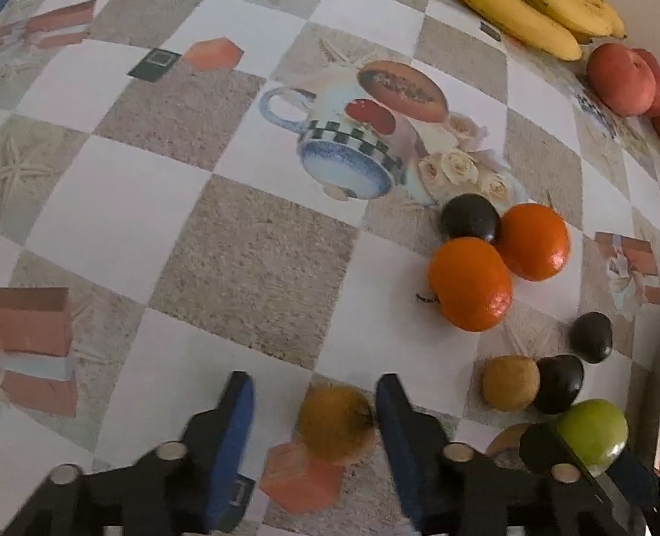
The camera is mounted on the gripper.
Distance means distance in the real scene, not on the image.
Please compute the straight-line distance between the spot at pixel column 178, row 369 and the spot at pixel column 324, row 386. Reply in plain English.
The 3D distance between the spot at pixel column 178, row 369 and the spot at pixel column 324, row 386 comes to 5.3 cm.
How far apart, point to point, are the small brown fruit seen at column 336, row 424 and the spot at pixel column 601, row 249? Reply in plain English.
The spot at pixel column 601, row 249 lies at a distance from the small brown fruit seen at column 336, row 424 of about 19.8 cm.
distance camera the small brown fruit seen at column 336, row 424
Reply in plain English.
The small brown fruit seen at column 336, row 424 sits 10.8 cm from the camera.
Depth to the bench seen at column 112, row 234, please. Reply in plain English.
Relative to the camera, the bench seen at column 112, row 234 sits at a depth of 12.8 cm.
